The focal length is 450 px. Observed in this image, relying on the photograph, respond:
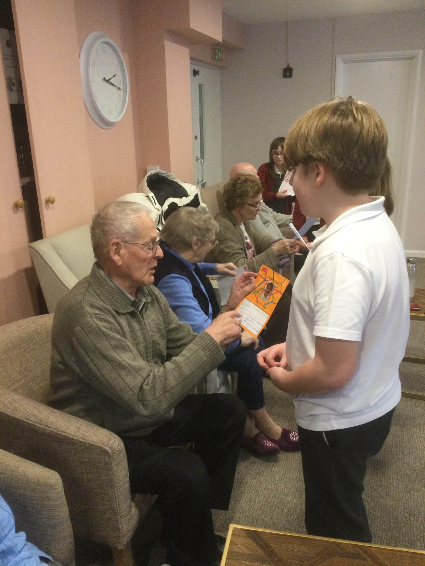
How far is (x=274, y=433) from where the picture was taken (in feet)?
6.62

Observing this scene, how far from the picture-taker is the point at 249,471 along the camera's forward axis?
191 cm

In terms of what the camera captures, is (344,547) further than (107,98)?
No

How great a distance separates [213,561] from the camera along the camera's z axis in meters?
1.38

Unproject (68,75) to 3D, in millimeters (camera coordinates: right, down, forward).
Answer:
(-695, -1005, 2197)

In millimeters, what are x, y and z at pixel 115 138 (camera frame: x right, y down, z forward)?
(-669, -1003, 3141)

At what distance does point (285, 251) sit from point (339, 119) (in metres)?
1.78

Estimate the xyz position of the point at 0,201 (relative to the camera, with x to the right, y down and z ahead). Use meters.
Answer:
(-0.87, -0.33, 1.86)

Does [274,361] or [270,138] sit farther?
[270,138]

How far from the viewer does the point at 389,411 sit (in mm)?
1029

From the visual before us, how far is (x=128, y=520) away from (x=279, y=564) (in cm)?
48

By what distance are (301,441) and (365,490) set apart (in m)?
0.91

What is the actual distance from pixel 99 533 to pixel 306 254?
265 cm

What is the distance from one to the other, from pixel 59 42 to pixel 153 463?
1904 millimetres

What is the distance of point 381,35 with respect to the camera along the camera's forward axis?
15.5ft

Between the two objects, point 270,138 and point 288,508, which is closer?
point 288,508

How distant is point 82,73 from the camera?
105 inches

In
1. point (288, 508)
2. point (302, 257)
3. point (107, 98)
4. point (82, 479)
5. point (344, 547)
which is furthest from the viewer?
point (302, 257)

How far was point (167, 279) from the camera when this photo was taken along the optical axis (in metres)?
1.78

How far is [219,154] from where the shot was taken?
17.8 ft

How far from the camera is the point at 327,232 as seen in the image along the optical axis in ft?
2.97

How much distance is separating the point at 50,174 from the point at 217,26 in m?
2.41

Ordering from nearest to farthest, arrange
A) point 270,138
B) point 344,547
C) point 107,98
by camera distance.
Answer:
point 344,547 → point 107,98 → point 270,138
